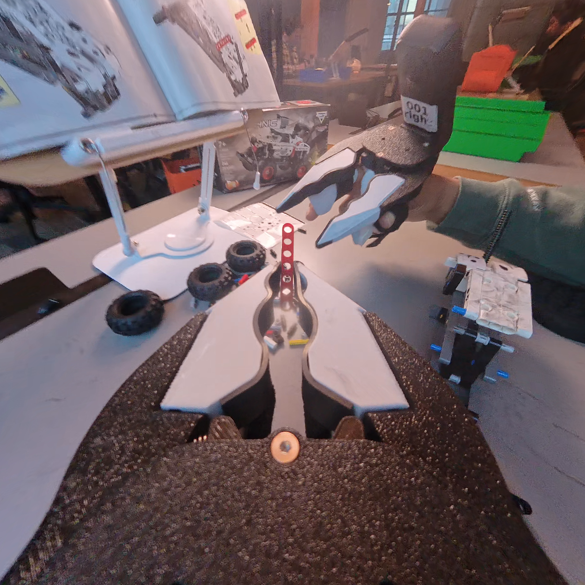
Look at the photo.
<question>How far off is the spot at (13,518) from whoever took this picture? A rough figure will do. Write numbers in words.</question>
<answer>Sixteen centimetres</answer>
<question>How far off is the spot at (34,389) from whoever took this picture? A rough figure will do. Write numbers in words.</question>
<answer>Twenty-two centimetres</answer>
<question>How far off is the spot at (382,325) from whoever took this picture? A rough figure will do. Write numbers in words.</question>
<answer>Nine centimetres</answer>
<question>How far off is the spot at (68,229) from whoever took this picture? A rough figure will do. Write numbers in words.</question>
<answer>One hundred seventy-six centimetres</answer>
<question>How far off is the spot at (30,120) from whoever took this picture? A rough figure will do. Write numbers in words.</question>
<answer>Eighteen centimetres</answer>
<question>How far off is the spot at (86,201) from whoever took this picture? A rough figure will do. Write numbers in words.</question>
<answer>Two hundred seven centimetres</answer>
